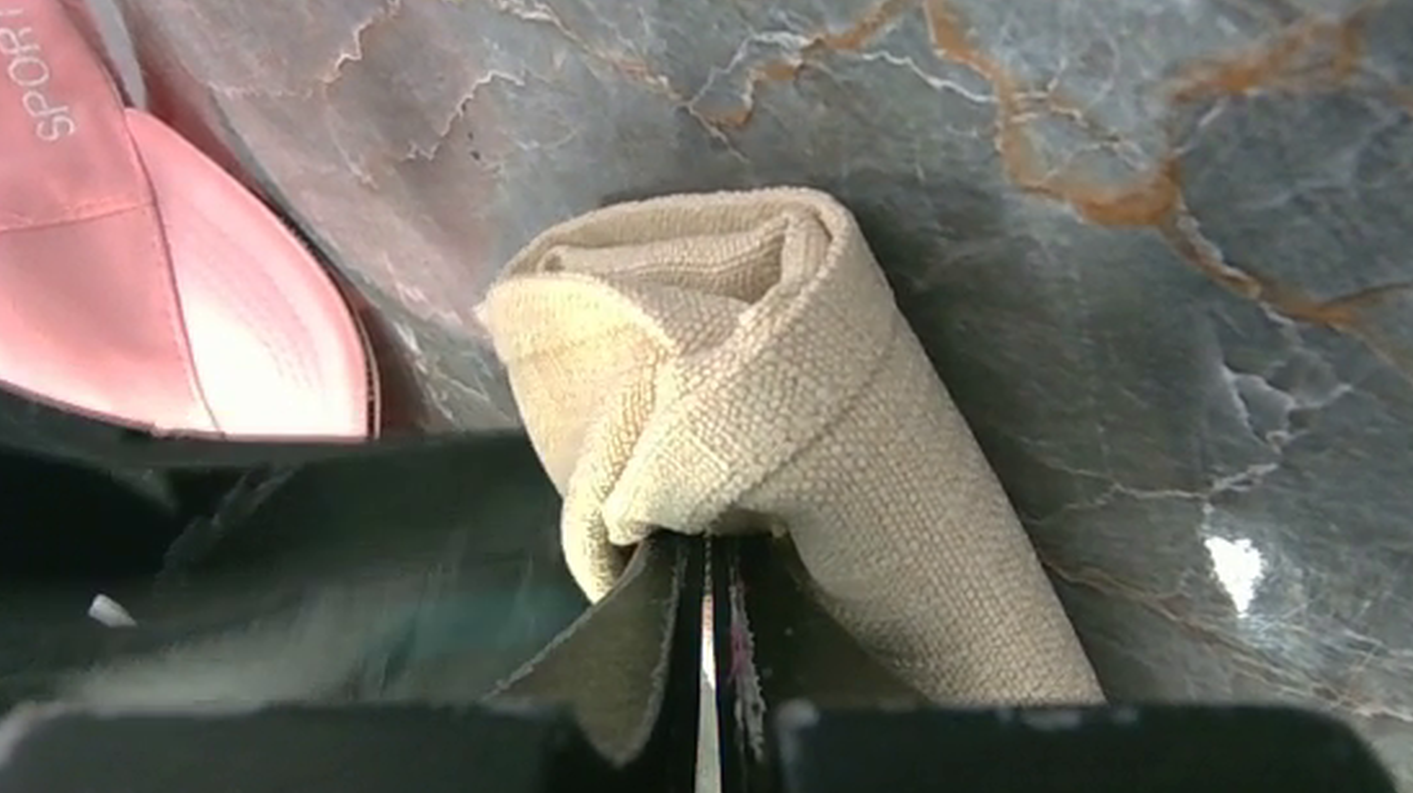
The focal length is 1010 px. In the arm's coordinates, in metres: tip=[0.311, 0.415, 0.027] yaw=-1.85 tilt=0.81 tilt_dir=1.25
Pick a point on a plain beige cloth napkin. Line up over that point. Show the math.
Plain beige cloth napkin: pixel (716, 362)
Where the gripper would land: (776, 462)
Offset right in the picture: about 0.012 m (as if seen from straight overhead; perspective puts the point's pixel left of the landing spot)
Offset up in the picture: about 0.049 m
Picture right, in the arm's axes = (cos(yaw), sin(yaw)) = (cos(-1.85), sin(-1.85)) = (-0.276, -0.961)
Picture up, in the arm's axes = (-sin(yaw), cos(yaw)) = (0.961, -0.276)
Move = offset right * picture right + offset up * picture up = 0.012 * (-0.276, -0.961) + 0.049 * (0.961, -0.276) = (0.044, -0.025) m
Goal = tip + move = (0.311, 0.415) + (0.044, -0.025) = (0.355, 0.390) m
Distance to move = sqrt(0.044^2 + (-0.025)^2) = 0.051 m
Lined up to begin with (within 0.02 m)? 0.051 >= 0.02, so no
